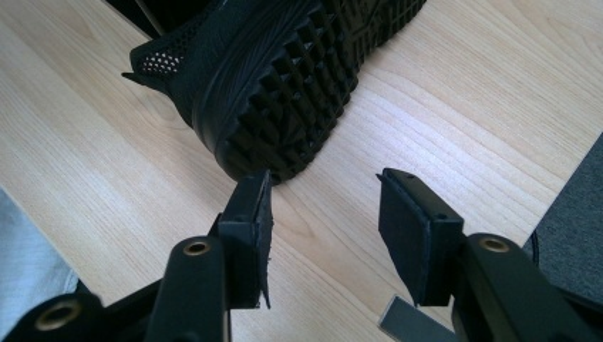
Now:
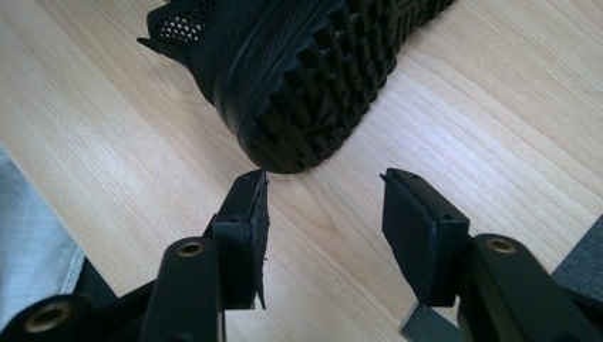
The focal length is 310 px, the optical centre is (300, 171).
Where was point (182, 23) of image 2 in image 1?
[162, 57]
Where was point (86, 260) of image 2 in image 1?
[79, 281]
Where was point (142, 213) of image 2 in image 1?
[132, 233]
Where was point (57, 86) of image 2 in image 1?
[48, 120]
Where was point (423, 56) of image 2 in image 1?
[382, 72]
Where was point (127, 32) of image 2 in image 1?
[112, 67]
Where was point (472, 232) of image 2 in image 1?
hidden
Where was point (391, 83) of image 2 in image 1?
[356, 98]
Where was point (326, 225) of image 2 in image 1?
[305, 232]
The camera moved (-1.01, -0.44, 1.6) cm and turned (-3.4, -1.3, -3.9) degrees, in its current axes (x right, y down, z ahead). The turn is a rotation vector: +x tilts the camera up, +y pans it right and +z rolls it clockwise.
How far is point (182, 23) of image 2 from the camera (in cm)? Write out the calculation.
Same point in image 1: (162, 57)
Lens distortion: small
With the camera's turn undone = (162, 57) rotated by (3.4, 1.3, 3.9) degrees = (176, 28)
Parallax in x = 176 - 182 = -6 px, too small to triangulate
Depth by eye ≈ 17.1 cm
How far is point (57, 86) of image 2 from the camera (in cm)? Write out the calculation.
Same point in image 1: (48, 120)
Lens distortion: small
With the camera's turn undone = (48, 120) rotated by (3.4, 1.3, 3.9) degrees = (61, 85)
Parallax in x = 61 - 57 = 4 px, too small to triangulate
Depth by eye ≈ 21.1 cm
